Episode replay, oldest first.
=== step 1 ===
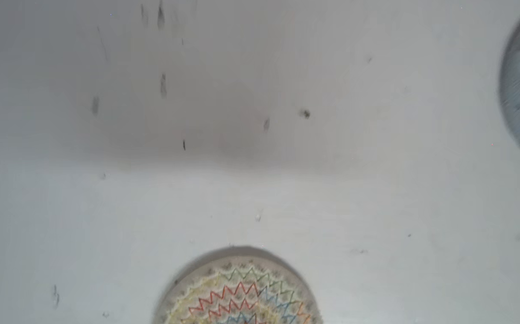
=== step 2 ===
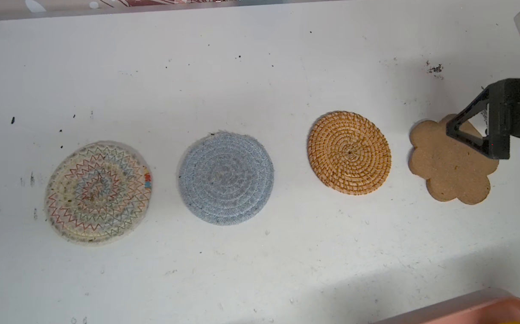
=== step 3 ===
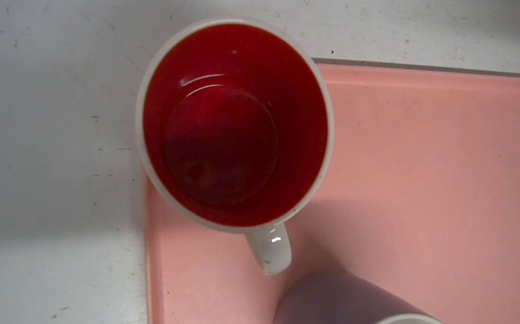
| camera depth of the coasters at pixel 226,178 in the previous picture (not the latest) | 32.6 cm |
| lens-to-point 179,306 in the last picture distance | 18.6 cm |
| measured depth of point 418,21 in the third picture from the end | 17.6 cm |
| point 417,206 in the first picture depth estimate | 17.6 cm |
